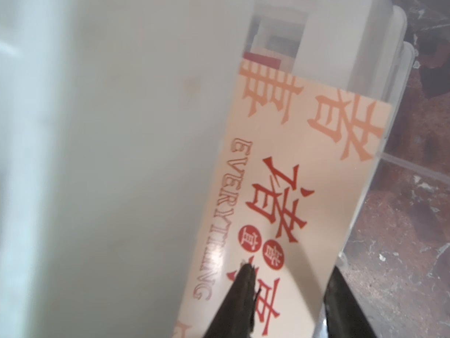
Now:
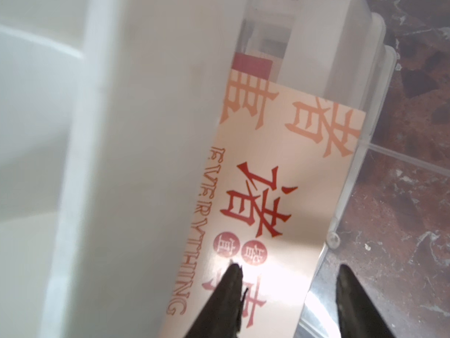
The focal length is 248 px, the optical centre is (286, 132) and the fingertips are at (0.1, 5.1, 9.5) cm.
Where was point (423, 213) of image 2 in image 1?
[444, 223]
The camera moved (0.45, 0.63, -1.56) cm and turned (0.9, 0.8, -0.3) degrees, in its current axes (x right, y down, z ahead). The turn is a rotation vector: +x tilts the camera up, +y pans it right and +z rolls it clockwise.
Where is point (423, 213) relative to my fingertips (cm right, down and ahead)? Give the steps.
Match in image 1: (444, 223)
Lens distortion: small
Corrected for the turn = (444, 223) rotated by (-0.9, -0.8, 0.3) degrees = (440, 227)
Disparity in x = 440 - 423 = 17 px
Pixels from centre = 440 - 286 = 154 px
Depth = (focal length * move right - pixels from centre * move ahead) / disparity = (248 * 0.45 - 154 * (-1.56)) / 17 = (111.6 - (-240.24)) / 17 = 351.84 / 17 = 20.7 cm
Right of the camera ~ 11.5 cm
Down from the camera ~ 6.3 cm
Offset = (right, down, depth) - fingertips = (11.5, 6.3, 20.7) - (0.1, 5.1, 9.5) = (11.4, 1.2, 11.2) cm
Between the fingers? no
